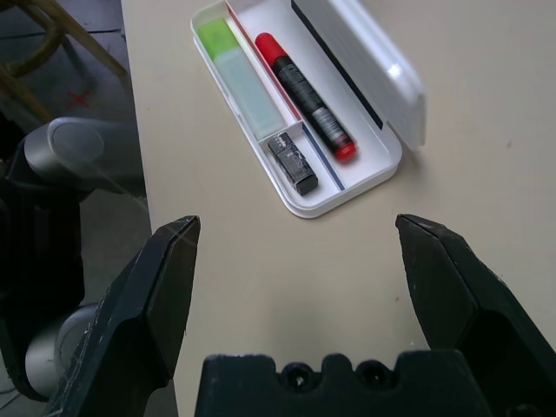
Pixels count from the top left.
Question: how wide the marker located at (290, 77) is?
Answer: 1.6 cm

